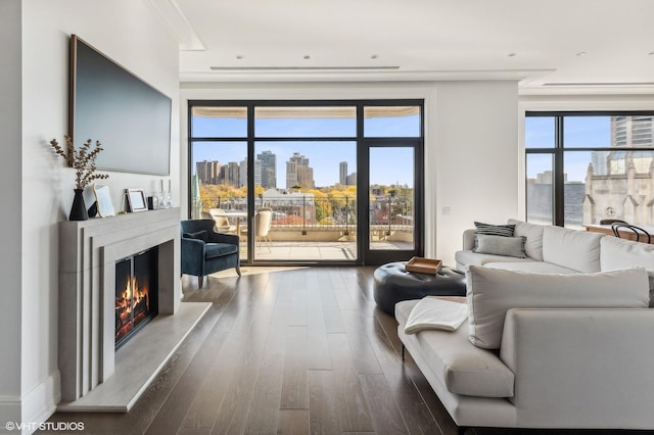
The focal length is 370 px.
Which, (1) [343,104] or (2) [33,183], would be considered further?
(1) [343,104]

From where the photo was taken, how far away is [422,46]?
465 centimetres

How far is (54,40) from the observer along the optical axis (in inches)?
80.0

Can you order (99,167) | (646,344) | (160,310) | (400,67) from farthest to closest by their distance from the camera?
(400,67) > (160,310) > (99,167) > (646,344)

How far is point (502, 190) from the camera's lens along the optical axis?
598 centimetres

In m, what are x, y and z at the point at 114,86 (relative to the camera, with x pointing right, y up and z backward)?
(-1.51, 0.94, -2.62)

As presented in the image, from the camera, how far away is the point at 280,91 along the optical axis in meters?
5.92

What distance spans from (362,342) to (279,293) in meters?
1.68

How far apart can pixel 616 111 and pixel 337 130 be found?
17.1 feet

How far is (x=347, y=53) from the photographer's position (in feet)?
15.9

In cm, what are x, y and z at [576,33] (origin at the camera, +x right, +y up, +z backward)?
(292, 215, -428)

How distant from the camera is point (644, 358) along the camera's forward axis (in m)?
1.60

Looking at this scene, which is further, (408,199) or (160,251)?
(408,199)

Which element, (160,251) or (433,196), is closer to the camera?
(160,251)

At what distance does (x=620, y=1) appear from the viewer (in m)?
3.54

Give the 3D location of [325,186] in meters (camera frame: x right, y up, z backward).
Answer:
(-0.03, 0.53, -6.23)

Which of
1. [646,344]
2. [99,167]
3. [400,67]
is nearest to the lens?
[646,344]

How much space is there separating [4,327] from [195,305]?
2.10 meters

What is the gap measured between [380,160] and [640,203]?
4.95m

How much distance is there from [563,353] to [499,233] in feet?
11.8

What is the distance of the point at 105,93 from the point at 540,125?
22.9 ft

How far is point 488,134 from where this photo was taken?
593cm

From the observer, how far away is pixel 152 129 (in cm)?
326
